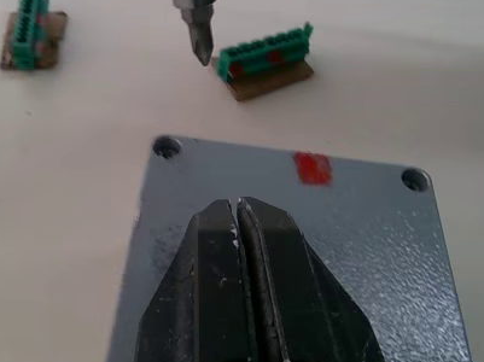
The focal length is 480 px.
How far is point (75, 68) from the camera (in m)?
0.196
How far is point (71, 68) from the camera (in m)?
0.196
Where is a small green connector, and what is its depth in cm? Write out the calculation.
Pixel: (251, 57)
Edges: (216, 68), (308, 40)
Size in the image = sqrt((308 - 216)^2 + (68 - 40)^2) = 96 px
True size: about 4.1 cm
Distance from the camera = focal length * true size / size in the image = 480 * 4.1 / 96 = 20.5 cm
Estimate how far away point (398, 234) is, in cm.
10.4
